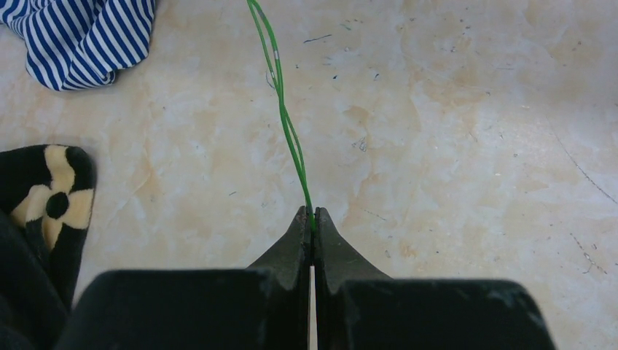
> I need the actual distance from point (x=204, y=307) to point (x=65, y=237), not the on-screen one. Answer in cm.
About 36.4 centimetres apart.
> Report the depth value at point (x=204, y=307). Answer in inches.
That's 1.2 inches.
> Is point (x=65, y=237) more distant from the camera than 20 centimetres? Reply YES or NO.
YES
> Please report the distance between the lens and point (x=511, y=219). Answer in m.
0.225 metres from the camera.
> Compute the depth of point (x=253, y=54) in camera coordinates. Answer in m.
0.284 metres from the camera.
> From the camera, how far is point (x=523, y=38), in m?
The depth is 0.233 metres.
